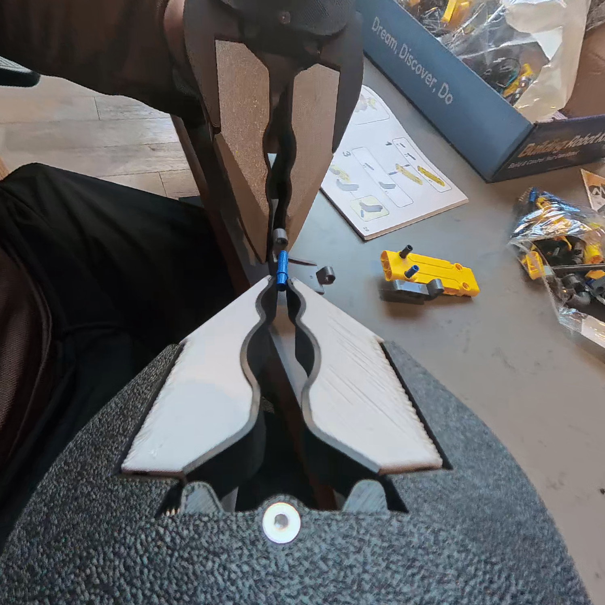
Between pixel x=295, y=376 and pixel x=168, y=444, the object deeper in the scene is pixel x=295, y=376.
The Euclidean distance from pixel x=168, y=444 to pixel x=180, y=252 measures 31.2 cm.
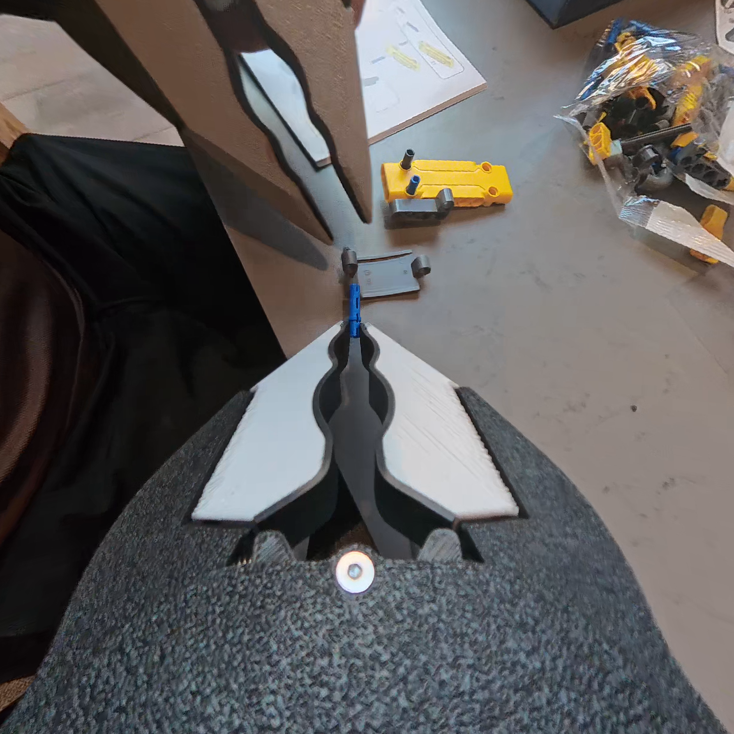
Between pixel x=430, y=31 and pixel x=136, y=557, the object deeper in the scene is pixel x=430, y=31.
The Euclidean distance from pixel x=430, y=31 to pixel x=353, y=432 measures 26.7 cm.
